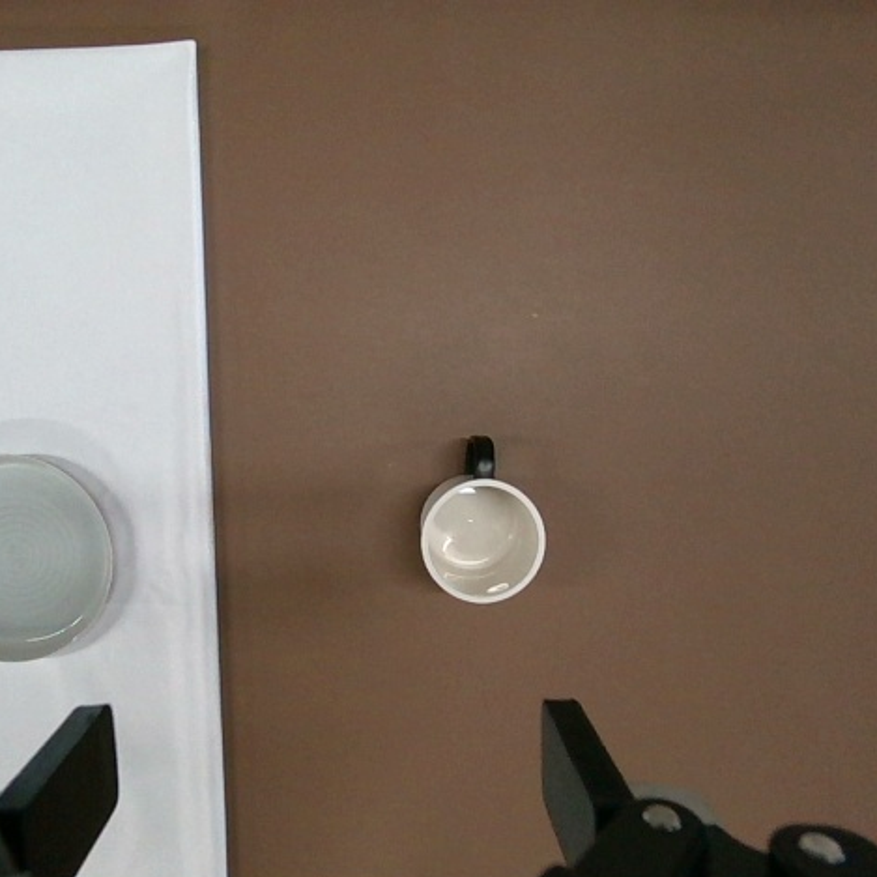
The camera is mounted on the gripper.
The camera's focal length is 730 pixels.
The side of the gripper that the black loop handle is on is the right.
